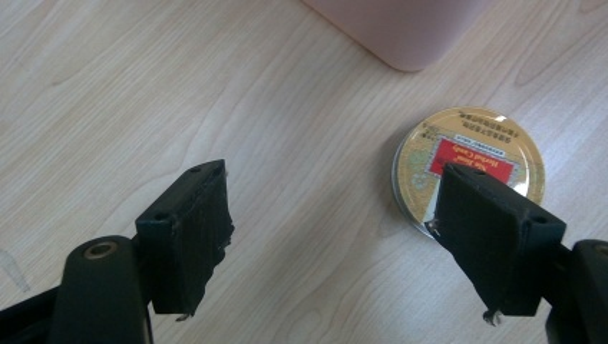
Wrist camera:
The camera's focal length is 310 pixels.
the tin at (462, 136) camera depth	0.156 meters
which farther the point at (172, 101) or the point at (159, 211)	The point at (172, 101)
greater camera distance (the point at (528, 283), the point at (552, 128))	The point at (552, 128)
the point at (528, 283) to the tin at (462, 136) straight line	0.100 meters
